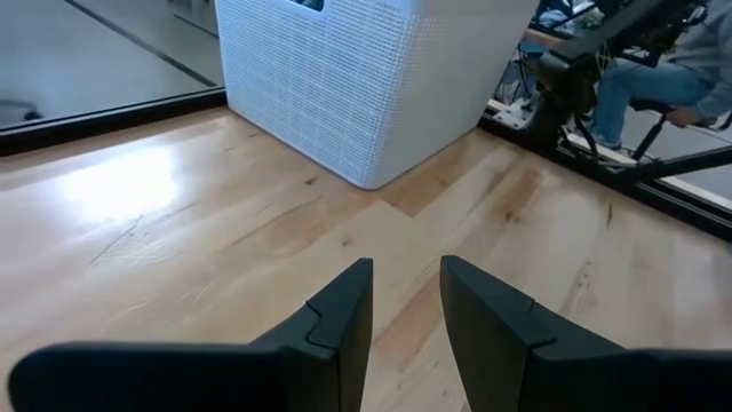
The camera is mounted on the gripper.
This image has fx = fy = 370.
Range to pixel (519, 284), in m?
0.370 meters
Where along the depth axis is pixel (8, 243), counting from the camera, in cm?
28.5 centimeters
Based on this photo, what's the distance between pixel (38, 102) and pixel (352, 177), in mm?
2390 millimeters
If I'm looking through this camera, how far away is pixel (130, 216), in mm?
332 millimeters
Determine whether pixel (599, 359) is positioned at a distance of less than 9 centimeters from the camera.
yes
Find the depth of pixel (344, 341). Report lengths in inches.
2.5 inches
